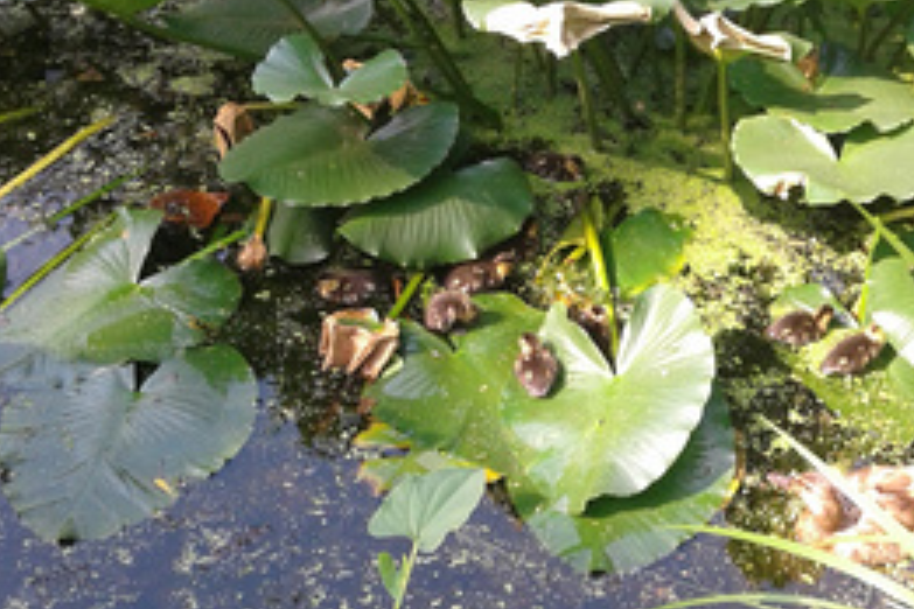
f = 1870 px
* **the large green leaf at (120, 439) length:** 0.30 m
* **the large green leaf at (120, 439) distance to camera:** 2.15 m
